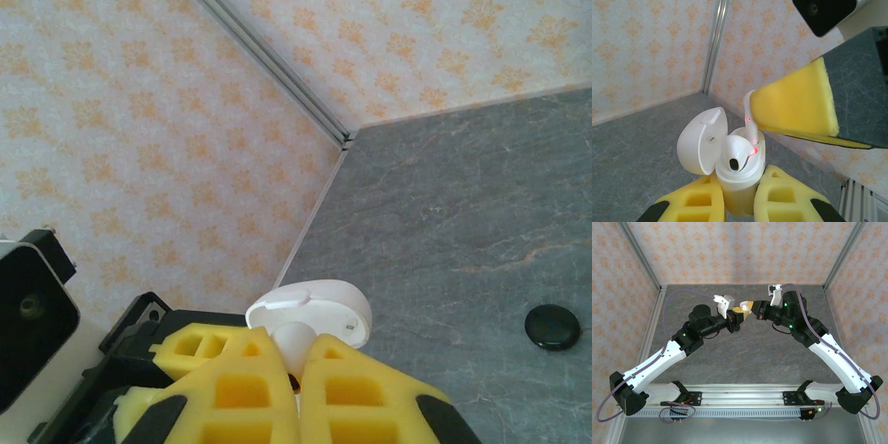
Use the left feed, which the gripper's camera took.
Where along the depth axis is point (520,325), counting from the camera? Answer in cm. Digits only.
41.5
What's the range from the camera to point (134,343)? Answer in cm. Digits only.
14.6
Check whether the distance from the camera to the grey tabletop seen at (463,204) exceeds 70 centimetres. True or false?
false
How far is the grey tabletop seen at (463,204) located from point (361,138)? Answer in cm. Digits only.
35.5
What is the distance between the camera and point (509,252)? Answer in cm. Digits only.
47.1
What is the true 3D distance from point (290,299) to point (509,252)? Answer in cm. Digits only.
45.8
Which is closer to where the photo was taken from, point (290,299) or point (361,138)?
point (290,299)
